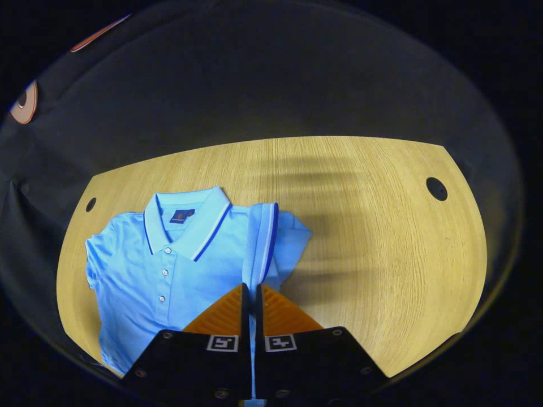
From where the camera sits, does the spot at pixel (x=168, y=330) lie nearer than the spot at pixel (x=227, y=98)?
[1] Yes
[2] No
1
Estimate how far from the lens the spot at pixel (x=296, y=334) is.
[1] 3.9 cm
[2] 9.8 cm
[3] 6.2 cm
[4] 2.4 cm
3
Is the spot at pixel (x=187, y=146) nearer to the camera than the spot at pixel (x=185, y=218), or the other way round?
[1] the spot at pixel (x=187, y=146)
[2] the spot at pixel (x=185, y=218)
2
